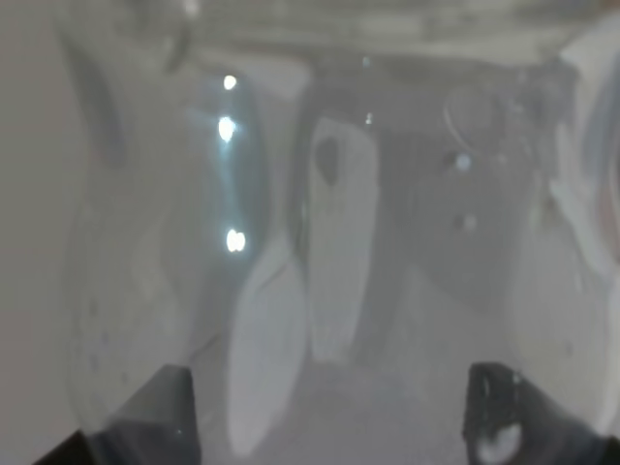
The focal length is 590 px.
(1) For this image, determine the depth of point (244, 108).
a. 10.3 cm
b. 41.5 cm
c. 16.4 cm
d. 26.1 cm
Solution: d
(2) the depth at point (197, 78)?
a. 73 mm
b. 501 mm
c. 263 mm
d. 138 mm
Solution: c
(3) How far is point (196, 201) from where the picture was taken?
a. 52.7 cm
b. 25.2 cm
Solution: b
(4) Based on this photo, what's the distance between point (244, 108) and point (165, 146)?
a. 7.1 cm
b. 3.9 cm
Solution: b
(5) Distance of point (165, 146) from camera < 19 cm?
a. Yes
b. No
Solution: b
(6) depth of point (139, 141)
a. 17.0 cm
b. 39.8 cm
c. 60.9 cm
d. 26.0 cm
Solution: d
